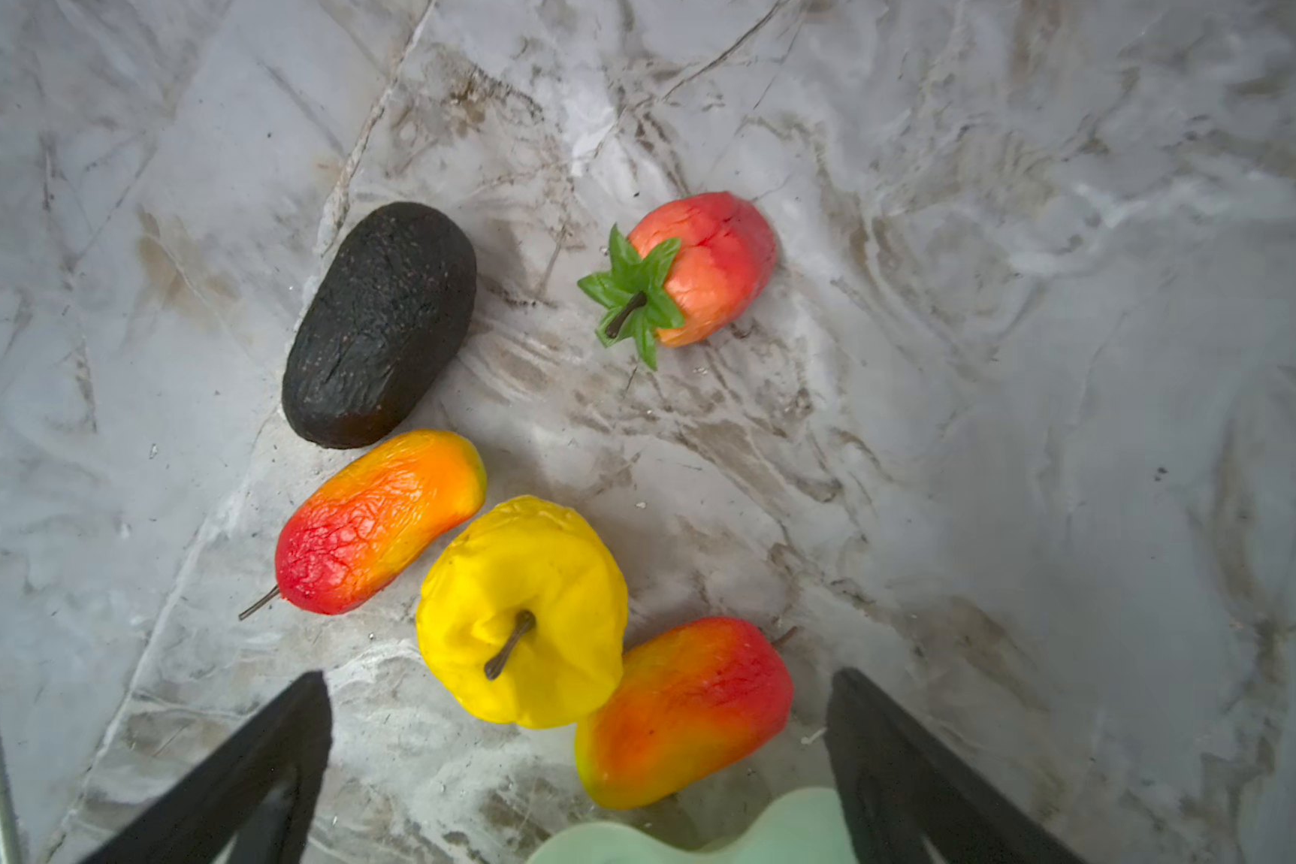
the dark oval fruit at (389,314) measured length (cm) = 8.8
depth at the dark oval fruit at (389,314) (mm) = 170
